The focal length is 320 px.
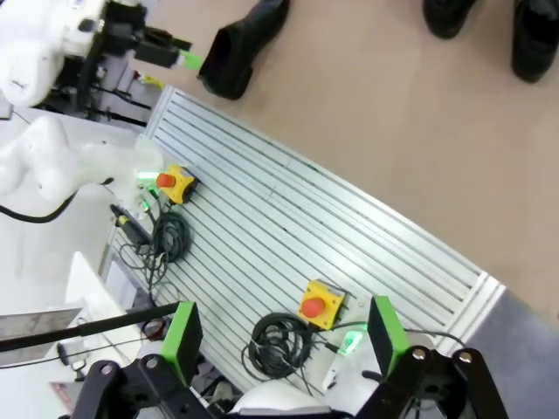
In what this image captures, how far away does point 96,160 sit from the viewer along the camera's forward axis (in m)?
0.70

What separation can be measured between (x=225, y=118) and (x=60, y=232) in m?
1.74

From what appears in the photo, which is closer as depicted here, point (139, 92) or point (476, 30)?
point (476, 30)

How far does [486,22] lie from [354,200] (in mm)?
440

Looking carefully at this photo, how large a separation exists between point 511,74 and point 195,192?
0.78m

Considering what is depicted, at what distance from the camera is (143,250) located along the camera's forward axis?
911 millimetres

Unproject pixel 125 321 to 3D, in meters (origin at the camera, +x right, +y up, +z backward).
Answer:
(-0.293, -0.201, -0.531)

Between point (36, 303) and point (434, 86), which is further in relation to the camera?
point (36, 303)

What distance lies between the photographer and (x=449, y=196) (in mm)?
429

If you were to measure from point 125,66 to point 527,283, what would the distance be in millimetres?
2908

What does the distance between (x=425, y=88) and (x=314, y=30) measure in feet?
0.79

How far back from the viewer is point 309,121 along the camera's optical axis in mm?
537

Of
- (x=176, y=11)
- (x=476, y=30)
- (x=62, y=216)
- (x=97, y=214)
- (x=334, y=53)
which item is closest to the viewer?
(x=476, y=30)

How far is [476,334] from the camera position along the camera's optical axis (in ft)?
3.67

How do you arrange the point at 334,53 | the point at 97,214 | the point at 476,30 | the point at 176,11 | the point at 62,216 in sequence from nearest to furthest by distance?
1. the point at 476,30
2. the point at 334,53
3. the point at 176,11
4. the point at 62,216
5. the point at 97,214

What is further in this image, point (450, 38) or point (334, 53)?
point (334, 53)

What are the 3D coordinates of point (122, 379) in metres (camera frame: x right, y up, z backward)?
(-0.052, -0.055, -0.087)

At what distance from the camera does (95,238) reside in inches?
82.54

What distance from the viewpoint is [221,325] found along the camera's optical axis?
2.625ft

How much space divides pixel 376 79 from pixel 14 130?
194.1cm

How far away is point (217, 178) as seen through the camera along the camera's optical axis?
80.7cm

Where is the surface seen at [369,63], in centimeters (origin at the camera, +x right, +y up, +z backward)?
(15.4, 26.0, -48.4)

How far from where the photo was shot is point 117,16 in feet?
1.10
